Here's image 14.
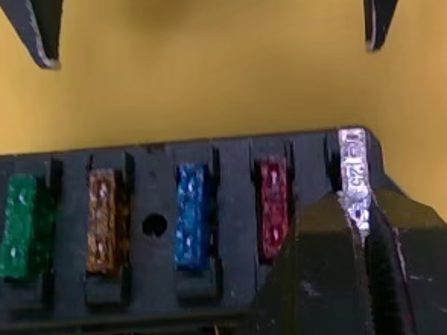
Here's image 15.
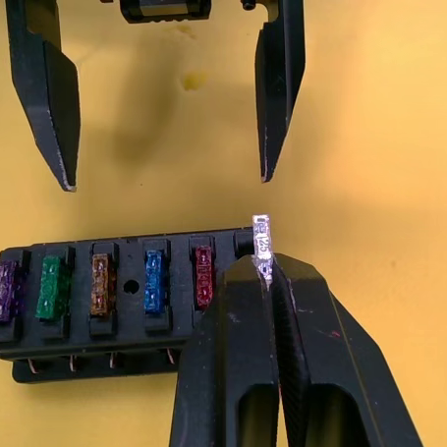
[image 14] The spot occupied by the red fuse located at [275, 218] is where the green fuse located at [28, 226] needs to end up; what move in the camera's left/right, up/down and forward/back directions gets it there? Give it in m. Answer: Right 0.045 meters; up 0.002 meters; back 0.000 meters
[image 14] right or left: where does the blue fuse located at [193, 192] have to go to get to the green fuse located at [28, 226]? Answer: Left
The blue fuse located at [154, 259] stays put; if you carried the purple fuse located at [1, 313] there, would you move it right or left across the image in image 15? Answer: Right
